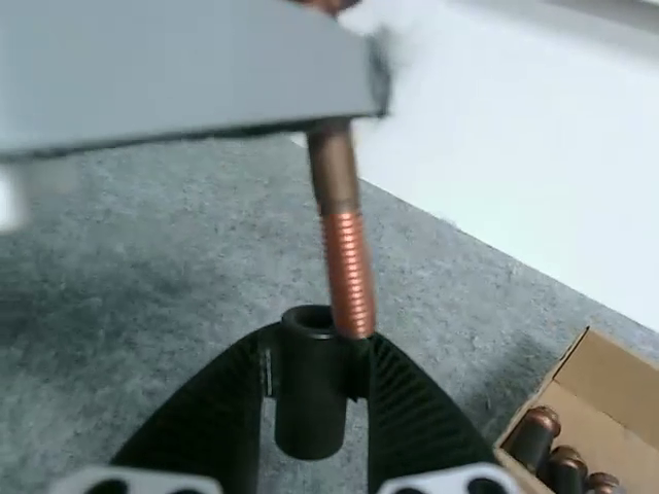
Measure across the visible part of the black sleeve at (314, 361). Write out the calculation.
True size ≈ 4.1 cm
Endpoints: (310, 304), (323, 459)
Size in pixels = √((323 − 310)² + (459 − 304)²) = 156 px
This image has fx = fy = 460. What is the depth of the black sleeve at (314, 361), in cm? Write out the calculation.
Distance = focal length × true size / size in pixels = 460 × 4.1 / 156 = 12.1 cm
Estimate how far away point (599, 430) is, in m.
0.294
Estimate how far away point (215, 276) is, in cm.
32.8
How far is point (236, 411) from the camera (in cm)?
9.3
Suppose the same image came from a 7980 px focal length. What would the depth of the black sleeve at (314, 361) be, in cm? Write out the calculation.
Distance = focal length × true size / size in pixels = 7980 × 4.1 / 156 = 209.7 cm
